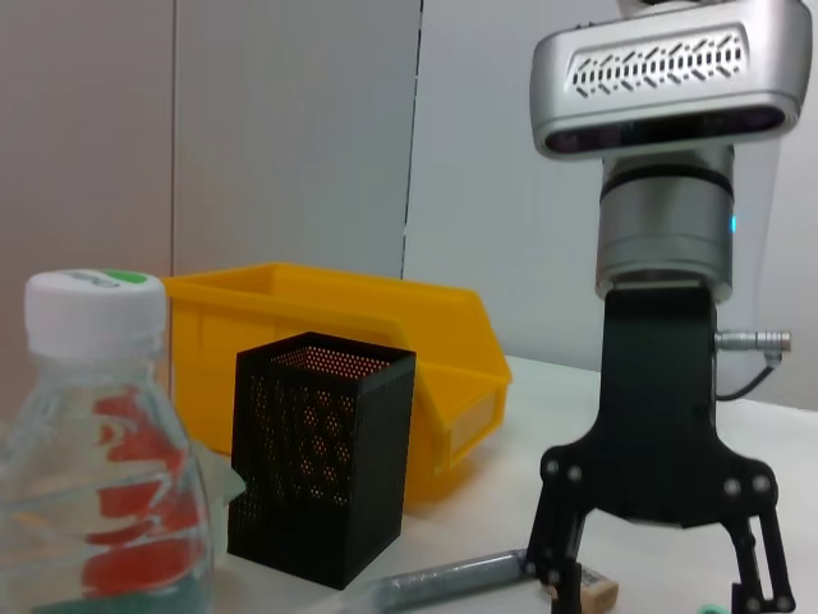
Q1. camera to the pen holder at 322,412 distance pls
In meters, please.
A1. Its depth is about 0.377 meters.

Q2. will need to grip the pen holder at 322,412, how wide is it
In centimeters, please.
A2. The pen holder at 322,412: about 9.5 centimeters.

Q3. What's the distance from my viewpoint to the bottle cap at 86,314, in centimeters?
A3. I'd say 17.9 centimeters.

